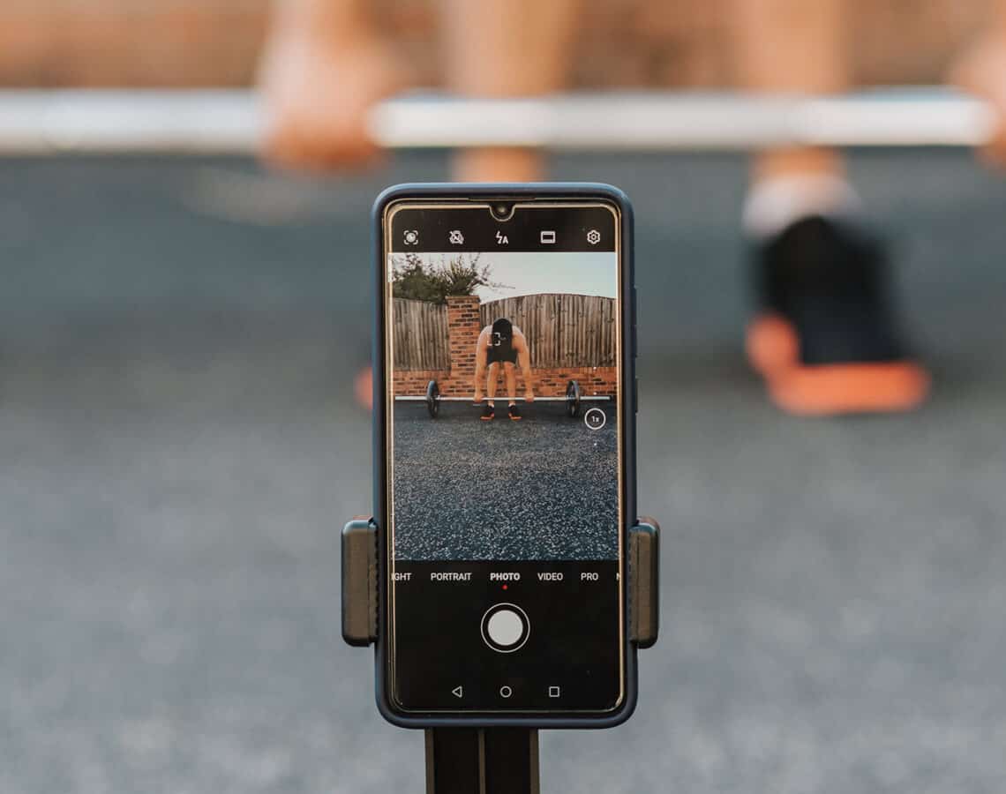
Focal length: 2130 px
What's the distance from my viewpoint to the surface at 148,632? Tell me briefly.
Answer: Roughly 1002 mm from the viewpoint.
Please identify which of the phone case at 379,448 and the black shoe at 830,323 is nearest the camera. Answer in a sentence.
Answer: It's the phone case.
how far is it the phone case at 379,448 to the smartphone at 503,454
Tell me briefly.
Answer: Estimated: 36 mm.
